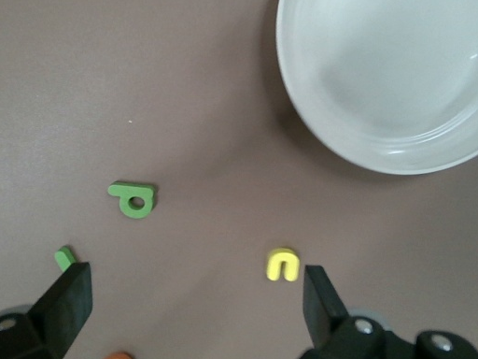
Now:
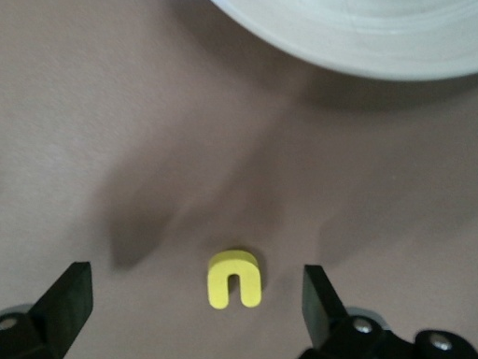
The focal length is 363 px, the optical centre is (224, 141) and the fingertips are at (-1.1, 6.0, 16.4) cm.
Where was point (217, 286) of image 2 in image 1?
[274, 267]
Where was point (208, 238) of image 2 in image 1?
[270, 239]
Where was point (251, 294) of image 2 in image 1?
[292, 273]
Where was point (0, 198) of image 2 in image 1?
[162, 203]
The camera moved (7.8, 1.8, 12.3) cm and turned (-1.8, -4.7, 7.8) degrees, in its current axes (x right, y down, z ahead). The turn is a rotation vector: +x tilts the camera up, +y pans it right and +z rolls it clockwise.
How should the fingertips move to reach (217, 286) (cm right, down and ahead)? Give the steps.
Match in image 1: (274, 267)
Lens distortion: small
Corrected for the turn = (274, 267) rotated by (1.8, 4.7, -7.8) degrees = (320, 246)
Parallax in x = 320 - 217 = 103 px
Pixels from centre = 320 - 224 = 96 px
Depth = (focal length * move right - pixels from centre * move ahead) / parallax = (363 * 7.8 - 96 * 12.3) / 103 = (2831.4 - 1180.8) / 103 = 1650.6 / 103 = 16.0 cm
Right of the camera = (x - centre x) * depth / focal length = (217 - 224) * 16.0 / 363 = -0.3 cm
Down from the camera = (y - centre y) * depth / focal length = (286 - 141) * 16.0 / 363 = 6.4 cm
Offset = (right, down, depth) - fingertips = (-0.3, 6.4, 16.0) - (-1.1, 6.0, 16.4) = (0.8, 0.4, -0.4) cm
Between the fingers? yes
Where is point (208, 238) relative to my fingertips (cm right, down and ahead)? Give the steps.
Match in image 1: (270, 239)
Lens distortion: small
Corrected for the turn = (270, 239) rotated by (1.8, 4.7, -7.8) degrees = (312, 219)
Parallax in x = 312 - 208 = 104 px
Pixels from centre = 312 - 224 = 88 px
Depth = (focal length * move right - pixels from centre * move ahead) / parallax = (363 * 7.8 - 88 * 12.3) / 104 = (2831.4 - 1082.4) / 104 = 1749 / 104 = 16.8 cm
Right of the camera = (x - centre x) * depth / focal length = (208 - 224) * 16.8 / 363 = -0.7 cm
Down from the camera = (y - centre y) * depth / focal length = (238 - 141) * 16.8 / 363 = 4.5 cm
Offset = (right, down, depth) - fingertips = (-0.7, 4.5, 16.8) - (-1.1, 6.0, 16.4) = (0.4, -1.5, 0.4) cm
Between the fingers? maybe
